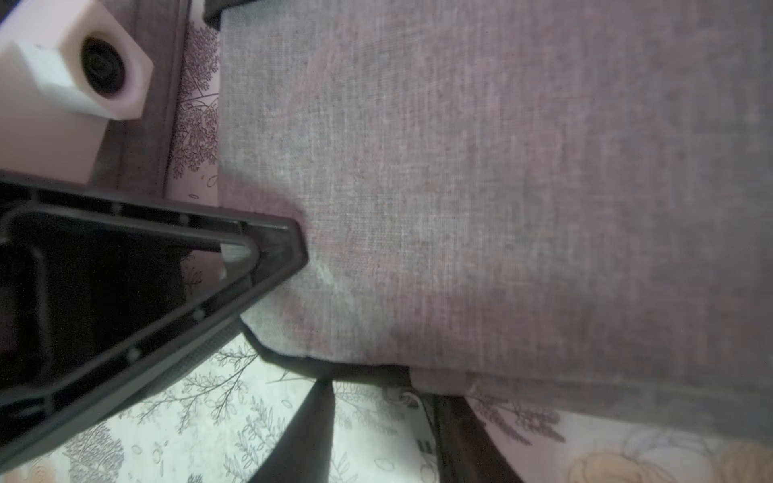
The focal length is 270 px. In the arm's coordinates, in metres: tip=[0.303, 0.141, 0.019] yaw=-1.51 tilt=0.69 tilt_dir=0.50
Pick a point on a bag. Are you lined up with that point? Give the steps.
Bag: pixel (502, 188)
Where the gripper would land, going straight down: (393, 384)
Gap right in the picture: about 0.041 m
Gap up in the picture: about 0.061 m
Picture right, in the arm's axes = (cos(yaw), sin(yaw)) = (cos(-1.51), sin(-1.51)) = (0.061, -0.998)
Picture up, in the arm's axes = (-sin(yaw), cos(yaw)) = (0.998, 0.061)
Move = gap right * picture right + gap up * picture up = 0.041 * (0.061, -0.998) + 0.061 * (0.998, 0.061) = (0.063, -0.037) m
Goal = tip + move = (0.303, 0.141) + (0.063, -0.037) = (0.366, 0.104) m
Length of the move = sqrt(0.063^2 + (-0.037)^2) = 0.073 m
Lined up (within 0.02 m)? 0.073 >= 0.02, so no
